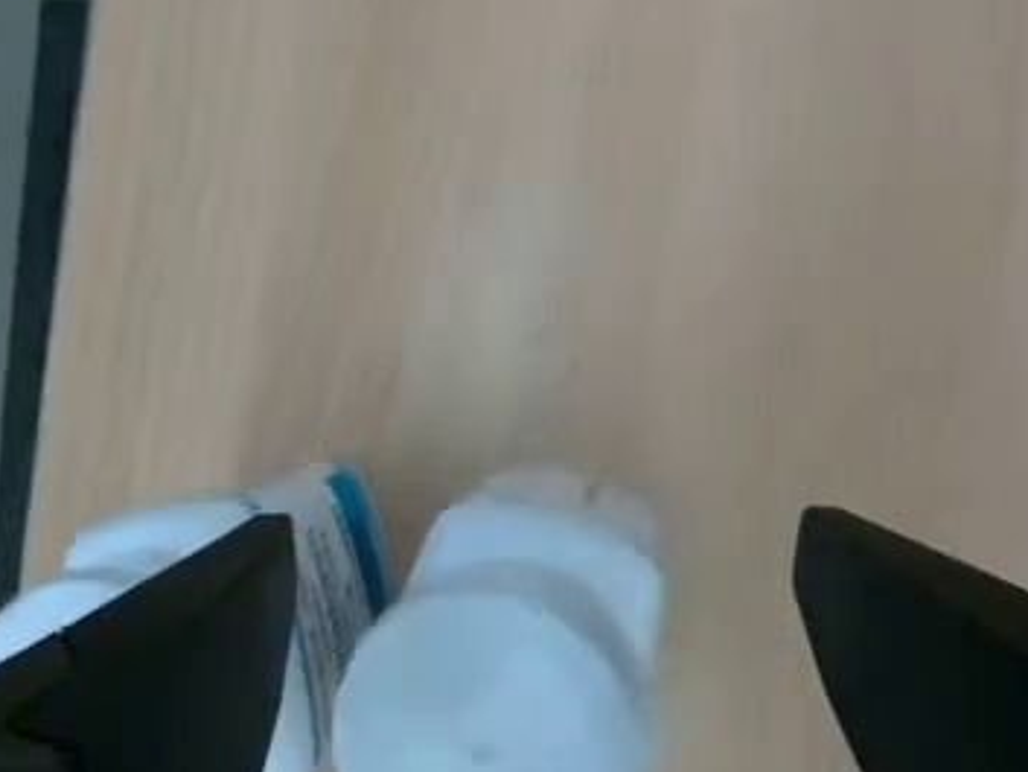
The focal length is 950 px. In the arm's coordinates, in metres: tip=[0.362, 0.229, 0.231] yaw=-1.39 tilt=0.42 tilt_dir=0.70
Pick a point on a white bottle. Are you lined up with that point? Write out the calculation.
White bottle: at (496, 697)
Spot straight below the gripper: (568, 527)
Offset right in the picture ≈ -0.006 m
Offset up in the picture ≈ -0.017 m
Picture right, in the arm's axes = (cos(yaw), sin(yaw)) = (cos(-1.39), sin(-1.39)) = (0.180, -0.984)
Picture up, in the arm's axes = (-sin(yaw), cos(yaw)) = (0.984, 0.180)
Move = offset right × picture right + offset up × picture up = -0.006 × (0.180, -0.984) + (-0.017) × (0.984, 0.180) = (-0.018, 0.003) m
Target = tip + move = (0.362, 0.229) + (-0.018, 0.003) = (0.344, 0.232) m
Distance to move = √((-0.018)² + 0.003²) = 0.018 m
Lined up (within 0.02 m)? 0.018 < 0.02, so yes
